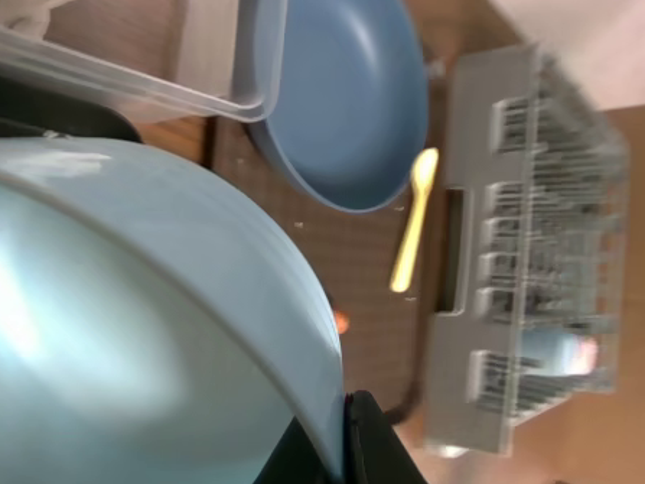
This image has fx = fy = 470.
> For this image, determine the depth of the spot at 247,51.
Approximately 0.249 m.
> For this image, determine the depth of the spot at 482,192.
Approximately 0.534 m.
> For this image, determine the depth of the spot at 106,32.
Approximately 0.276 m.
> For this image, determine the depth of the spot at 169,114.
Approximately 0.256 m.
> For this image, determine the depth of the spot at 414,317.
Approximately 0.525 m.
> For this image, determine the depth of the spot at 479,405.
Approximately 0.513 m.
